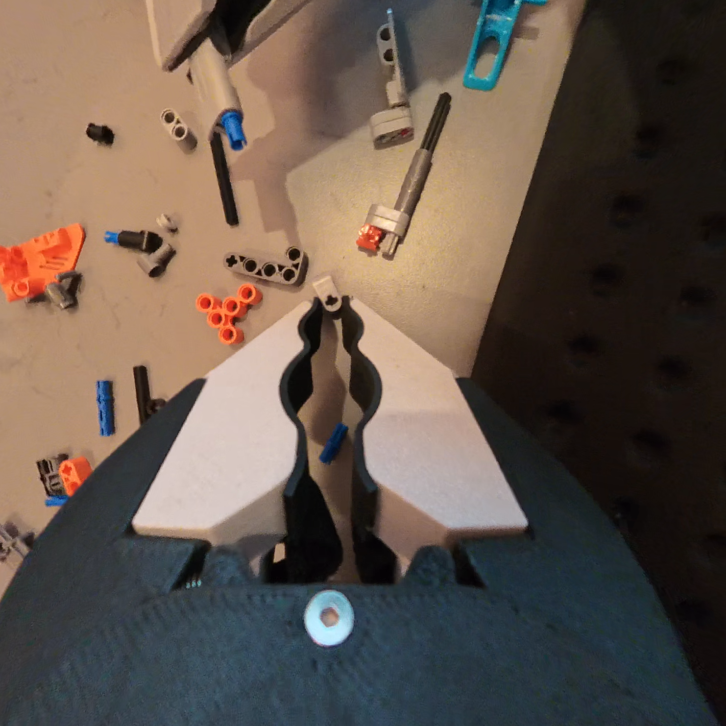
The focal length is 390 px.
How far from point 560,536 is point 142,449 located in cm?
7.5

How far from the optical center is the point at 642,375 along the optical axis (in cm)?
12.3

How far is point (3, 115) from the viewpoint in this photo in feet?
0.548

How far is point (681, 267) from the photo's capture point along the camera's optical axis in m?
0.121

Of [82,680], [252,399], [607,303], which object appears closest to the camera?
[82,680]

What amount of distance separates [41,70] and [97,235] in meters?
0.084

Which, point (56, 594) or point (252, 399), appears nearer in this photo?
point (56, 594)

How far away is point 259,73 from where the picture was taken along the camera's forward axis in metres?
0.154

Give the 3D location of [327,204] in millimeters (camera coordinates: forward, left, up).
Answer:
(153, 15, 64)

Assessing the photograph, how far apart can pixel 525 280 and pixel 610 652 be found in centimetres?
10.1

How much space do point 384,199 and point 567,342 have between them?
0.082 metres

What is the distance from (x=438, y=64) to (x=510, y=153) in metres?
0.044

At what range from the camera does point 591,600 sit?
0.193ft

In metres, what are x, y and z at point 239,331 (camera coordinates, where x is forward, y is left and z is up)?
(0.154, 0.050, 0.014)

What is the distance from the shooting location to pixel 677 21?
0.118 metres

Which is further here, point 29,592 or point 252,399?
point 252,399

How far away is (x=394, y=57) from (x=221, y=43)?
0.062 metres

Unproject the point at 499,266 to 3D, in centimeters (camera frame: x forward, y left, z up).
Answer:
(14.7, -4.9, 3.6)

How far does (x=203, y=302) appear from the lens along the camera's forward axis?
0.503ft

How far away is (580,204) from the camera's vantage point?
12.4 cm

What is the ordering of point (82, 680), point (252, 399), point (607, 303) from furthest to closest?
1. point (607, 303)
2. point (252, 399)
3. point (82, 680)

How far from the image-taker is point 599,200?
12.3 centimetres

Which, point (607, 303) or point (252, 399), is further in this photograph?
point (607, 303)
